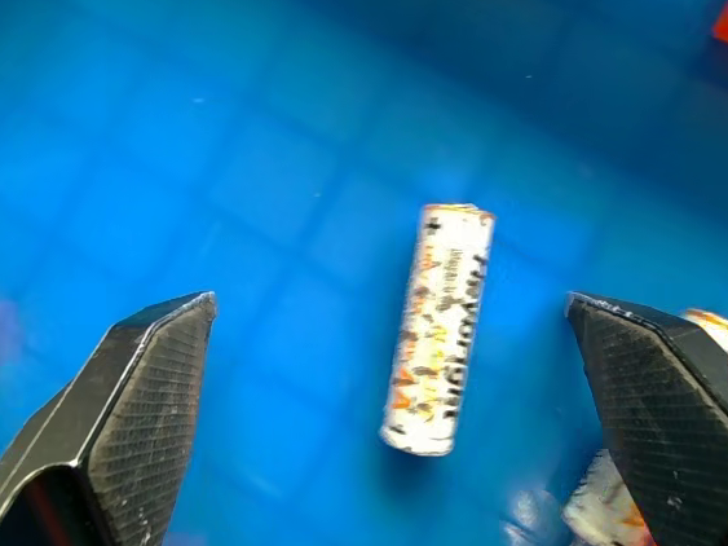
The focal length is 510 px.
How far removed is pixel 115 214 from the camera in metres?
0.119

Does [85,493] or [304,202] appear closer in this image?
[85,493]

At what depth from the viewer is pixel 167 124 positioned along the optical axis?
4.65 inches

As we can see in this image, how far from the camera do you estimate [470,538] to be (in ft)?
0.363

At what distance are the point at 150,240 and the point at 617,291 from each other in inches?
4.11

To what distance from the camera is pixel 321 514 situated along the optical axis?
114 millimetres

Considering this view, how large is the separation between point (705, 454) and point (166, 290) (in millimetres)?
105

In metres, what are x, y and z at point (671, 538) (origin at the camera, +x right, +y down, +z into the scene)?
(0.042, 0.037, 0.072)

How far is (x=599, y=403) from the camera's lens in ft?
0.298

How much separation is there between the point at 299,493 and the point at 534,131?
0.312 feet

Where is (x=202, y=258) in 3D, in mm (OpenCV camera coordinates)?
(-37, -3, 117)

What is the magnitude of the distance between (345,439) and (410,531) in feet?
0.079

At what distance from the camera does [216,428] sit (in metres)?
0.117

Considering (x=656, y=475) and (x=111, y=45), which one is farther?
(x=111, y=45)

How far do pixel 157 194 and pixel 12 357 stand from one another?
0.054m

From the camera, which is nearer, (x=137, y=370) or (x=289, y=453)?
(x=137, y=370)

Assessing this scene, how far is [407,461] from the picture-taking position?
0.369 ft

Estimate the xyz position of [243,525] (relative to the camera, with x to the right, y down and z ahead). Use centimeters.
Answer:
(-2.7, 5.8, 11.6)

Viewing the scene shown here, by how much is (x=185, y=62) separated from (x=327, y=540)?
114 mm

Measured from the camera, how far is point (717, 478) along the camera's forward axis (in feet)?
0.209

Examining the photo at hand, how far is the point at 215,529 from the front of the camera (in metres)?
0.117
